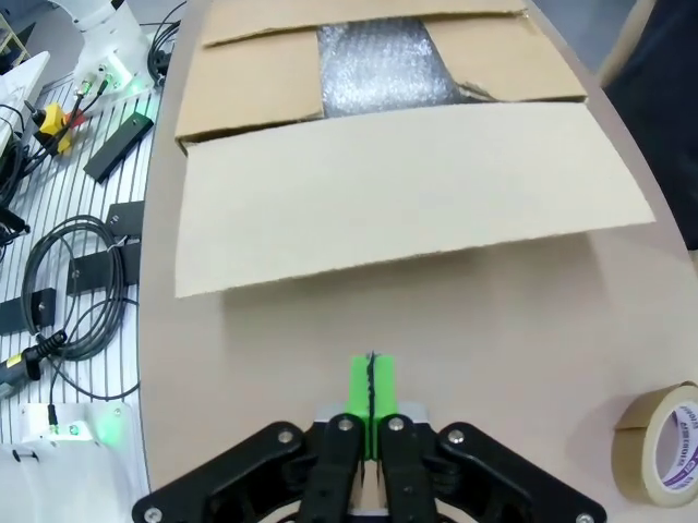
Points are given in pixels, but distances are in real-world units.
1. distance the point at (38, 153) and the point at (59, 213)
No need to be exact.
17 centimeters
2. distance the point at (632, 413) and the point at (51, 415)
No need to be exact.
66 centimeters
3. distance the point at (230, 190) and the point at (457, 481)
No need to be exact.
23 centimeters
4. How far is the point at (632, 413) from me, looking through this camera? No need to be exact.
26 centimeters
